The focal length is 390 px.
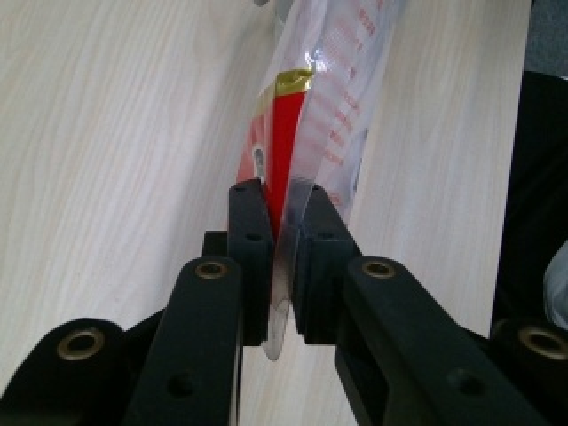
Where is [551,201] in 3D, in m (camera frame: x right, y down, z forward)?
(0.238, -0.010, 0.367)

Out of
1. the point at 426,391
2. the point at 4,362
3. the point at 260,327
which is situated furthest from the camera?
the point at 4,362

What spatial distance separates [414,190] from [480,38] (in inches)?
5.84

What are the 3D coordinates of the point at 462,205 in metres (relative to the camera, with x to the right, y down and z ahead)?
(0.129, -0.006, 0.294)

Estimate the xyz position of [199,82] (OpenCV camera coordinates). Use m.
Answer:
(-0.071, -0.110, 0.319)

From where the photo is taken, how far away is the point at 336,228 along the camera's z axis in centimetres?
8.8

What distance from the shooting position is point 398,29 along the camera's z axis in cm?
33.4

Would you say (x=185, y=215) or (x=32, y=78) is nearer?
(x=185, y=215)

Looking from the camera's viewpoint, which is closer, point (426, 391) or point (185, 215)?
point (426, 391)

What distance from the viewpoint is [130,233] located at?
283 millimetres

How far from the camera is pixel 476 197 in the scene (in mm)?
296

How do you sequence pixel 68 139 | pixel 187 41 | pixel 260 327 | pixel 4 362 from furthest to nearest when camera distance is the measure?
pixel 187 41 > pixel 68 139 > pixel 4 362 > pixel 260 327

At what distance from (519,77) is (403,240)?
0.546ft

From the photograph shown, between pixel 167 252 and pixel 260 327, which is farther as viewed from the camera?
pixel 167 252

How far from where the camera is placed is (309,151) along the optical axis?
0.308ft

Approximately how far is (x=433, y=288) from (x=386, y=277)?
22.3 cm

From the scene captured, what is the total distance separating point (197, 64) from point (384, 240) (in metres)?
0.210

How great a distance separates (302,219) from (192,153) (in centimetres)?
22.8

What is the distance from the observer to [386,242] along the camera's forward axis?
0.937ft

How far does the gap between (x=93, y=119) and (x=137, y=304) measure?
0.159 m

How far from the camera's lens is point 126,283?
273 mm

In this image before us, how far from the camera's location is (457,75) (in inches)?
12.72

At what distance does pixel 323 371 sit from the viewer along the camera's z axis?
26.1 centimetres
